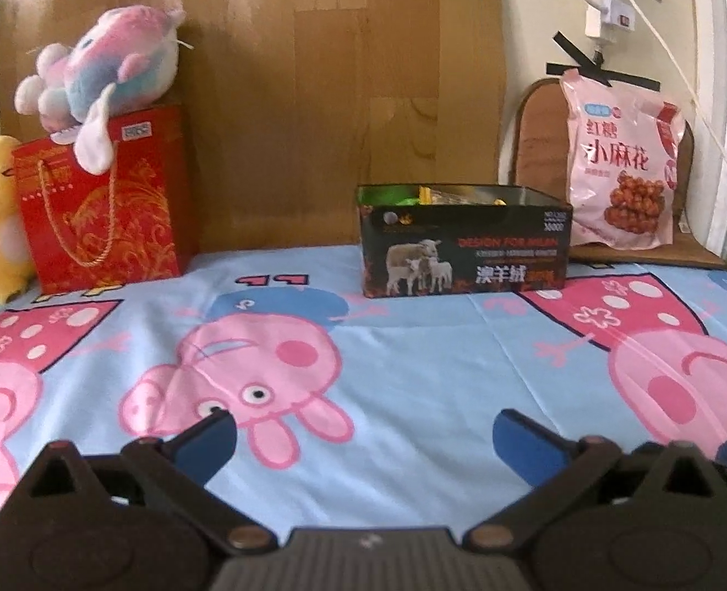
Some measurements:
Point (x=411, y=146) or point (x=429, y=337), which one's closer? -> point (x=429, y=337)
Point (x=355, y=34) or point (x=372, y=262), which one's closer? -> point (x=372, y=262)
is point (x=316, y=80) further away than 800 mm from cam
(yes/no) -> no
Compute the depth of point (x=664, y=192) in camera coordinates. (in millimetres) -> 437
Range to point (x=369, y=74) (millimetres)? -> 452
